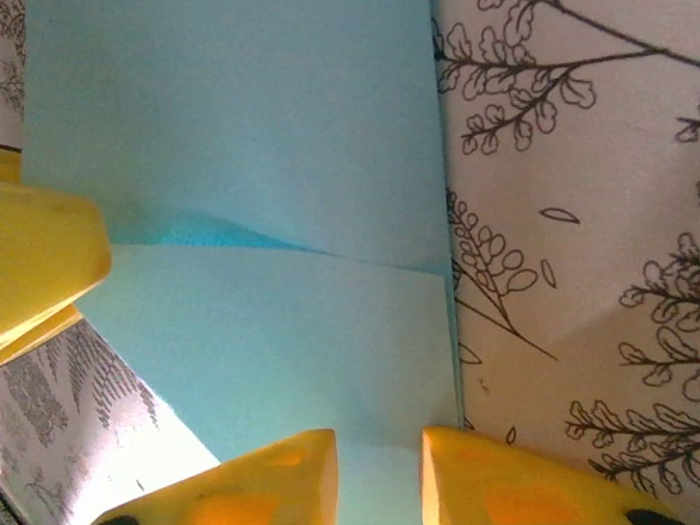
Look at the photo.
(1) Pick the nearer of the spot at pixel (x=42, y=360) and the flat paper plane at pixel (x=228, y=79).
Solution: The nearer one is the flat paper plane at pixel (x=228, y=79).
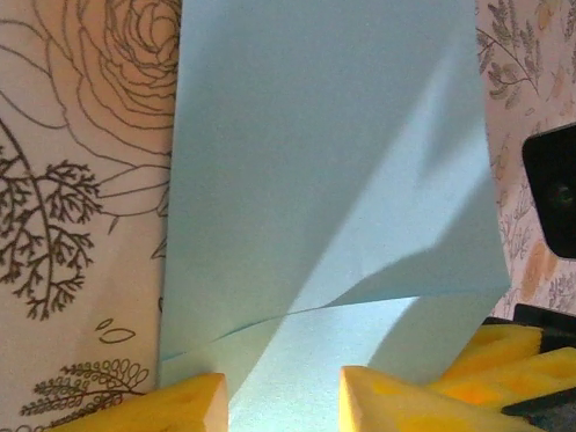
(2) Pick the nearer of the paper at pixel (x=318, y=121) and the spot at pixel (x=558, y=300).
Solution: The nearer one is the paper at pixel (x=318, y=121).
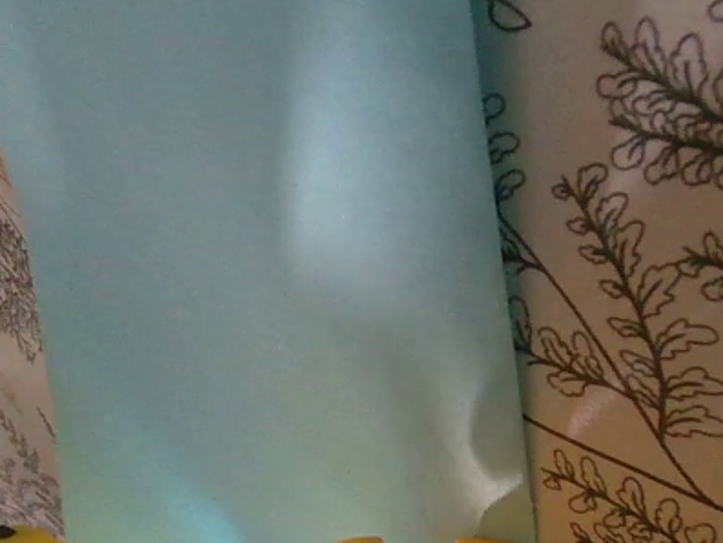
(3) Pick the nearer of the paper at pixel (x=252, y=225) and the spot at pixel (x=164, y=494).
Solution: The nearer one is the paper at pixel (x=252, y=225).
